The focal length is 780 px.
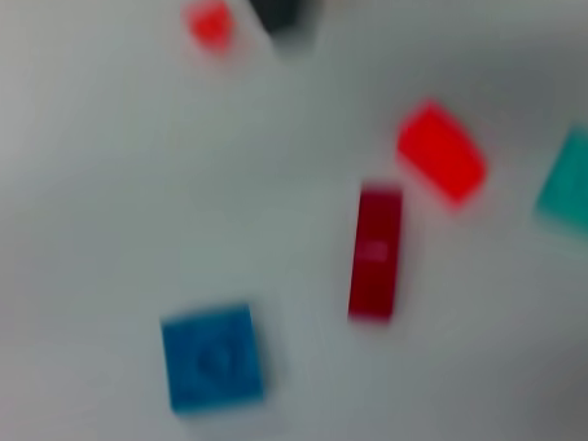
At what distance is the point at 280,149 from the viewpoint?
29.1 centimetres

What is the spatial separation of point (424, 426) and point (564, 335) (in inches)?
2.18

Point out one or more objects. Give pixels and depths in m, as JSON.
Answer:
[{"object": "blue block", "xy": [214, 356], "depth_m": 0.255}]

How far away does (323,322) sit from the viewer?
0.267 m

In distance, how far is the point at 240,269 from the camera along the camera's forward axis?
0.903 feet

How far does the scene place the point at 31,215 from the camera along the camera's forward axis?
0.286 m

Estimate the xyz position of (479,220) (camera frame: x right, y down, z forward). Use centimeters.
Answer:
(6.5, 0.0, 27.7)

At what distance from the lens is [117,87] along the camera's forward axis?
0.997ft

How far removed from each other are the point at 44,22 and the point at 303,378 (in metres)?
0.177

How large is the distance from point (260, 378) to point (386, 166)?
90mm

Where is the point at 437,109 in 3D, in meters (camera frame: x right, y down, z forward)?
(0.050, -0.039, 0.275)

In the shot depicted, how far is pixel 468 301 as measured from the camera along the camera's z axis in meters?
0.267

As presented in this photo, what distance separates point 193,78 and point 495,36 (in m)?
0.116

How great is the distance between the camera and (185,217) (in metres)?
0.283

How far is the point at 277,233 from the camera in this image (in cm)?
27.9

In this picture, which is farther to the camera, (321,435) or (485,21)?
(485,21)
